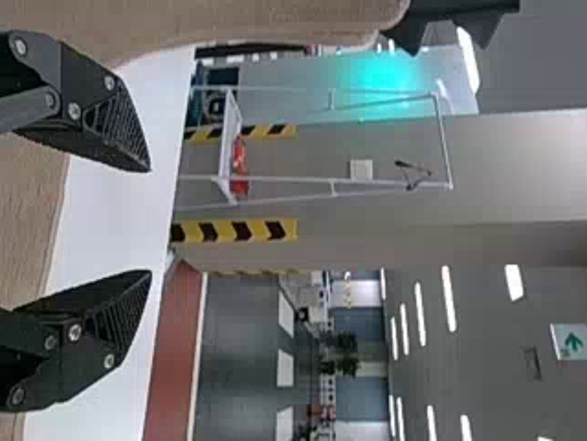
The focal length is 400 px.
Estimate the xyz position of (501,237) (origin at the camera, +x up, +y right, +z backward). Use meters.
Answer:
(-0.096, 1.149, -2.196)

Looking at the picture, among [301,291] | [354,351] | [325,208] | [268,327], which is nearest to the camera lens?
[325,208]

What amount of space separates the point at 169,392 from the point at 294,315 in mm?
6115

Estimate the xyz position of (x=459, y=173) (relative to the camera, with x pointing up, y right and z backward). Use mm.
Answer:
(250, 887, -2129)

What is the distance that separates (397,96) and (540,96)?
1594mm

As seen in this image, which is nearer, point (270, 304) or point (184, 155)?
point (184, 155)

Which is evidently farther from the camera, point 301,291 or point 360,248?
point 301,291

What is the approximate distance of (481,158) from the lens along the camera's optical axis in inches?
84.42

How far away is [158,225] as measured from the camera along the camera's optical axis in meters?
0.51

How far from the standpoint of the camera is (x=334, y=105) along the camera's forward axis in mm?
2419

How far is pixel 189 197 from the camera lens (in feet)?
7.45

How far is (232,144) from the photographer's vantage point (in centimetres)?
208.4

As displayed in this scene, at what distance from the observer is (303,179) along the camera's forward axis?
1893mm

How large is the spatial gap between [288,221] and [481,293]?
364.5cm

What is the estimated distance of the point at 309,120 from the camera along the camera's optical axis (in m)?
2.42

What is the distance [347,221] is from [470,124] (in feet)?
2.95

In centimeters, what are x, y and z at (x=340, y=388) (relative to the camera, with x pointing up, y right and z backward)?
(-581.3, 161.9, -1378.2)

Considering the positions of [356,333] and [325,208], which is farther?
[356,333]

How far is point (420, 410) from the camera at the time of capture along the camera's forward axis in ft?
28.51

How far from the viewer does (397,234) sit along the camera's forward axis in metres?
2.15

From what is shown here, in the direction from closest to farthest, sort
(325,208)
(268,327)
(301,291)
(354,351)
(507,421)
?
(325,208) < (507,421) < (268,327) < (301,291) < (354,351)

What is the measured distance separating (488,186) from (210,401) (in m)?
2.63

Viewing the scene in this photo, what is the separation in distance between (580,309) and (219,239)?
255.7 centimetres
